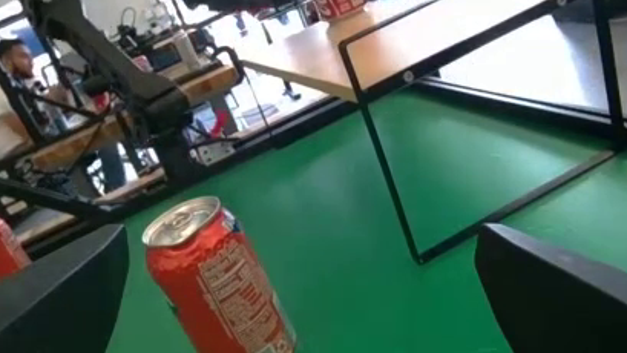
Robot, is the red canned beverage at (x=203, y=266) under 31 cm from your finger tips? yes
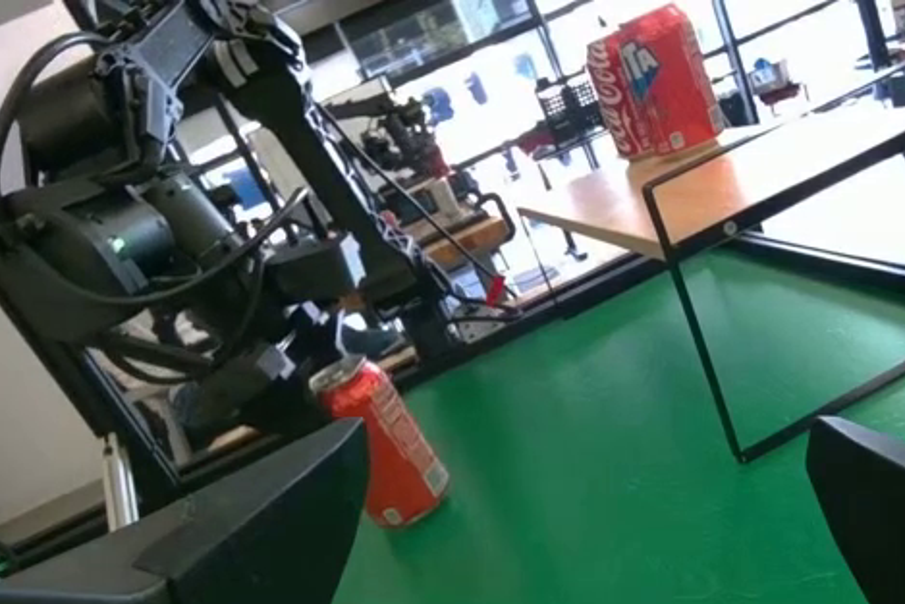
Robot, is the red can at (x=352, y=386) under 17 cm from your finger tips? no
